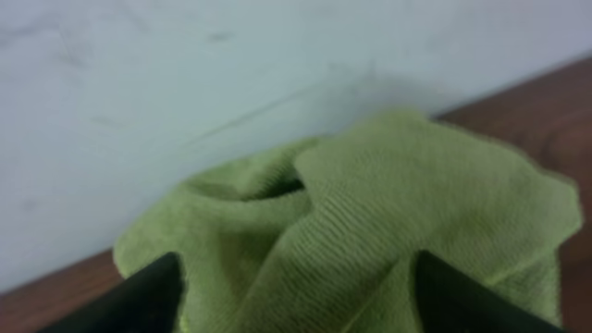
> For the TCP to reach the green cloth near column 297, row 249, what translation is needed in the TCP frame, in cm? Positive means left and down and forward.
[0, 0, 1]
